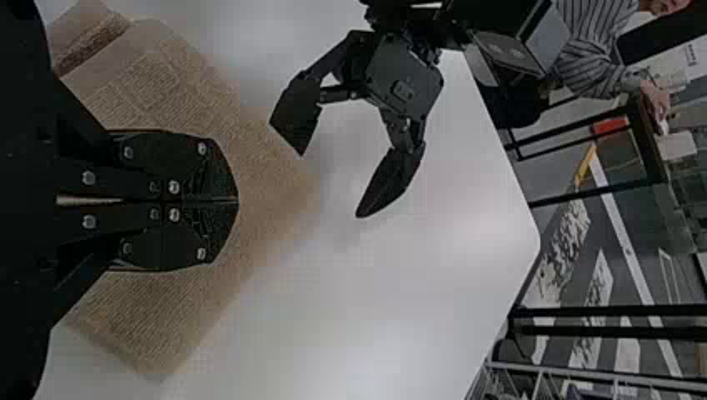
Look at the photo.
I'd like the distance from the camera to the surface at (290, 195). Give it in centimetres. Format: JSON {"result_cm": 29.5}
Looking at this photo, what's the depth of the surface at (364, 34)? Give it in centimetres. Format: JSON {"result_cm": 28.2}
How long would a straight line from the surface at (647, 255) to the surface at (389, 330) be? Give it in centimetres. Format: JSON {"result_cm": 609.4}
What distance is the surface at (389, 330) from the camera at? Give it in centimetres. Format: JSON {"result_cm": 39.3}
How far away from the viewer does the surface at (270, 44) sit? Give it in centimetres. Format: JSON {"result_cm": 37.5}
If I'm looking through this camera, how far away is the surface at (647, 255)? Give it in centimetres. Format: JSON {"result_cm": 496.9}
